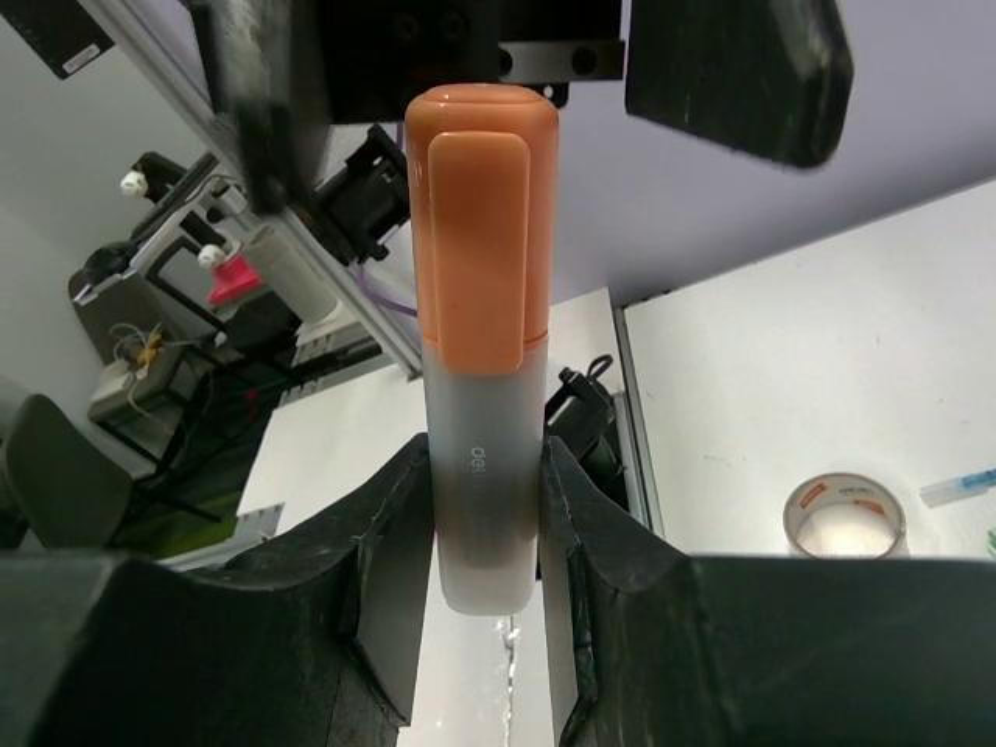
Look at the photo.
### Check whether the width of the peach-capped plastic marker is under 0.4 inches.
no

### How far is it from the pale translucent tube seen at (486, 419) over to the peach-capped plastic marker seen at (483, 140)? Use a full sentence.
Measured point to point, the pale translucent tube seen at (486, 419) and the peach-capped plastic marker seen at (483, 140) are 2.0 inches apart.

